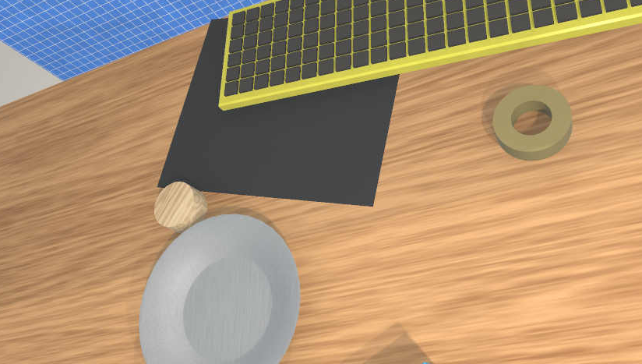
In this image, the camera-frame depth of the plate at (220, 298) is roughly 53.8 cm.
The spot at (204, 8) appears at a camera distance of 116.2 cm.
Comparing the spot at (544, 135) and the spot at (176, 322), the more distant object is the spot at (176, 322).
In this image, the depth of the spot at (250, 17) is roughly 64.4 cm.
